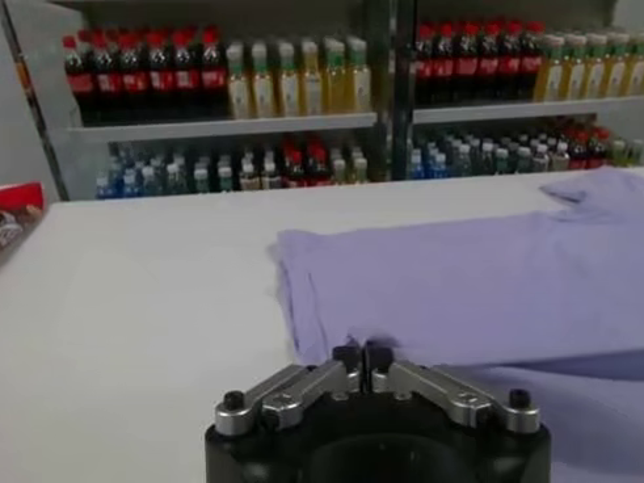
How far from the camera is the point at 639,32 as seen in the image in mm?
1362

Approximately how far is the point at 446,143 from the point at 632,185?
99.8 centimetres

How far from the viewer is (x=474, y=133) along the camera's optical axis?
1.58 metres

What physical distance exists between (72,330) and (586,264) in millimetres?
442

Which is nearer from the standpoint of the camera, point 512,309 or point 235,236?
point 512,309

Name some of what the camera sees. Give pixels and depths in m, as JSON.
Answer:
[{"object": "cloth", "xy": [546, 276], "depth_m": 0.373}]

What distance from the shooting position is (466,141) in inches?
59.08

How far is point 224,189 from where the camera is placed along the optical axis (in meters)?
1.37

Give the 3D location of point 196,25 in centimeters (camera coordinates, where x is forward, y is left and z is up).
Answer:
(142.5, 40.9, 70.1)

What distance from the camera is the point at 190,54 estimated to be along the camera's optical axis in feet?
3.96

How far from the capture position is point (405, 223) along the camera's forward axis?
476 mm

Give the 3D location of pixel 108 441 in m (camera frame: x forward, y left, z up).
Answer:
(0.250, 0.123, -0.115)

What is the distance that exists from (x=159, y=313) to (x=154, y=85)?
1.04 meters

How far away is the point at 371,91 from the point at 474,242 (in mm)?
982

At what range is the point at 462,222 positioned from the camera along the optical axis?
47.0 centimetres

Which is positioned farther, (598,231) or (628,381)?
(598,231)

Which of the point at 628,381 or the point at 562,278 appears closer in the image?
the point at 628,381

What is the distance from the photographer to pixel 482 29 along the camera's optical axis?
1.29 m
